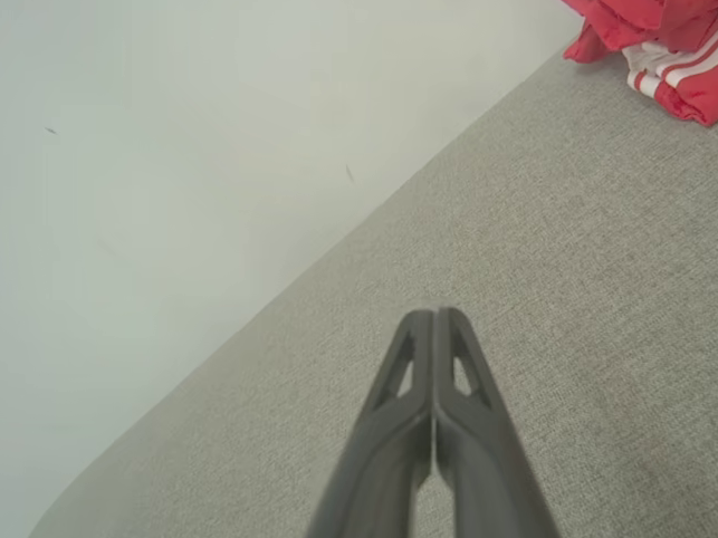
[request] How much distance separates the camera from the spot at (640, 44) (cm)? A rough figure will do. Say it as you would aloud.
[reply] Twenty-four centimetres
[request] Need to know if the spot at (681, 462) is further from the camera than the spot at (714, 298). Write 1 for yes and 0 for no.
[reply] 0
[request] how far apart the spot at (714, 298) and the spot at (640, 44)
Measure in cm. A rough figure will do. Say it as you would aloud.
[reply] Thirteen centimetres
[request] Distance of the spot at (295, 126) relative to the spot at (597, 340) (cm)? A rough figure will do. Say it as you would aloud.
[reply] Fifty-one centimetres
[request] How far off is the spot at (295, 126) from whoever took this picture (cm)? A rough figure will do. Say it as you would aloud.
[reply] Sixty-four centimetres
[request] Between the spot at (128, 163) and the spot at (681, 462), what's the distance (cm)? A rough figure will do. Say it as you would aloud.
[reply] Sixty-five centimetres
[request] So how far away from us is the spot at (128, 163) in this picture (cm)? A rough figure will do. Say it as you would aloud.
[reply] Sixty-seven centimetres
